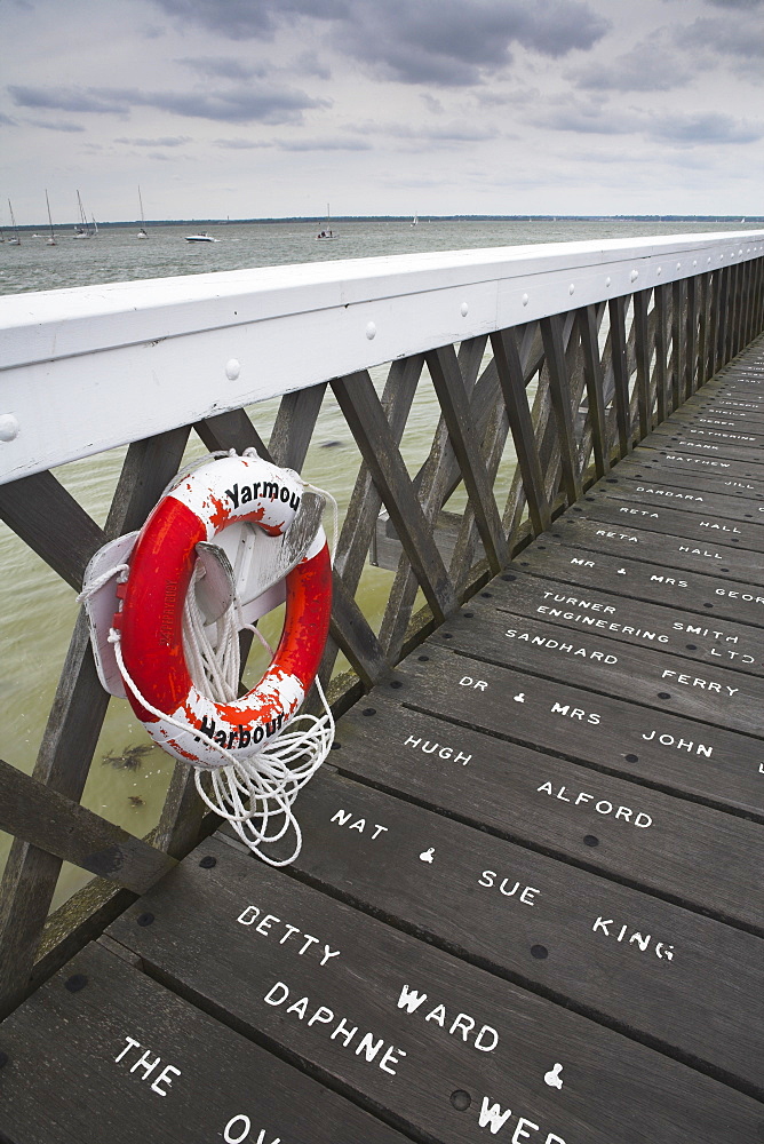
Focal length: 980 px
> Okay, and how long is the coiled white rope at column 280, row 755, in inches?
It comes to about 40.5 in.
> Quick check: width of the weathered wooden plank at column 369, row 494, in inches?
About 3.5 in across.
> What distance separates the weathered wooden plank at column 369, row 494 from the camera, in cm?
301.3 cm.
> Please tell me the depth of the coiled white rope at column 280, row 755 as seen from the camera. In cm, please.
Close to 256.3 cm.
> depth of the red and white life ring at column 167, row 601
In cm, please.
Roughly 206.4 cm.
